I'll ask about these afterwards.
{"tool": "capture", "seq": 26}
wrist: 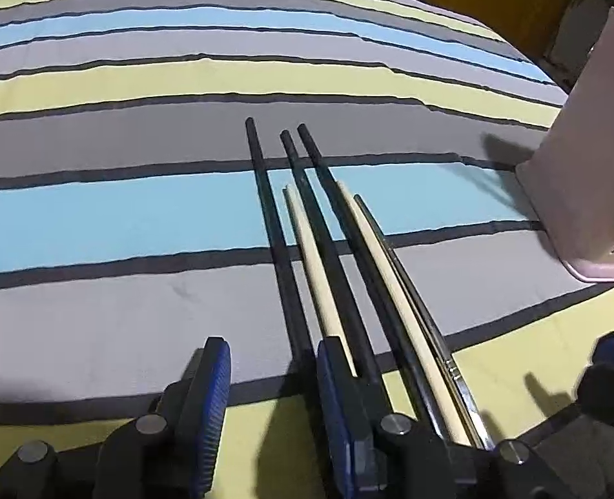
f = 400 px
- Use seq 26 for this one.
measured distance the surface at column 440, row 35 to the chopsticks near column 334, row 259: 37 centimeters
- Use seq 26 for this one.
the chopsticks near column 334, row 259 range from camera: 16 centimeters
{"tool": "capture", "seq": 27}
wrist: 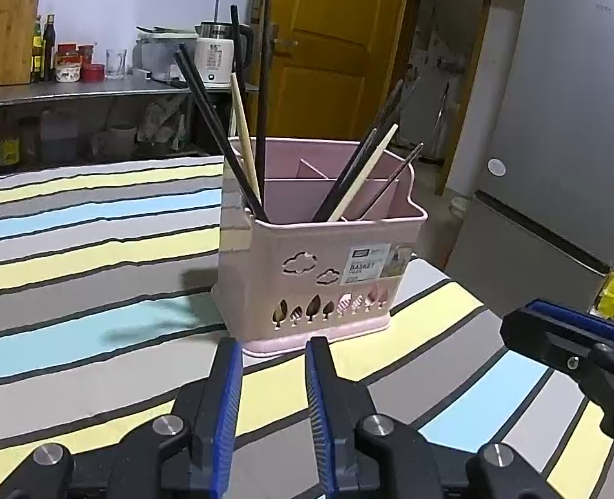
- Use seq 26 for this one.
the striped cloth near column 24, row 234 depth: 13 centimeters
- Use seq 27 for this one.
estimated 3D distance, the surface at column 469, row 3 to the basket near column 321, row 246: 362 centimeters
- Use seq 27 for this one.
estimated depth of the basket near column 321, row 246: 27 centimeters
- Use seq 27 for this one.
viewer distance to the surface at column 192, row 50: 132 centimeters
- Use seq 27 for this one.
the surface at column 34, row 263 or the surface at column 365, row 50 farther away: the surface at column 365, row 50
